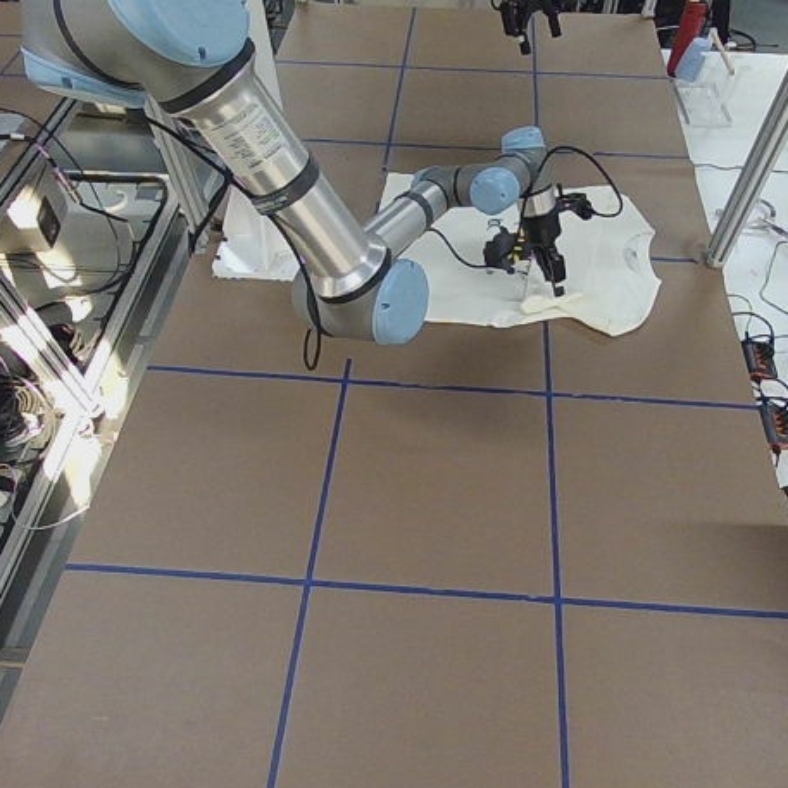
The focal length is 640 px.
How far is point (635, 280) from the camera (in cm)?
140.8
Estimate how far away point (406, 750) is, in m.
0.88
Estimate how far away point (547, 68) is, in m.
1.96
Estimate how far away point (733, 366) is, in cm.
127.3
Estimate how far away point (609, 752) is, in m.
0.88
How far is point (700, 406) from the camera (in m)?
1.22
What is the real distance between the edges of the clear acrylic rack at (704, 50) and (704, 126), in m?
0.23
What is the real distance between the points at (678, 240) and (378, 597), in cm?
107.7
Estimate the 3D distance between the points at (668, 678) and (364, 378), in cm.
73.4
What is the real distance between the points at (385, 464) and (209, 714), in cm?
47.2
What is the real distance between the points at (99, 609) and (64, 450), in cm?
121.1
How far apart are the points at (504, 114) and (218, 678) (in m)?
1.58
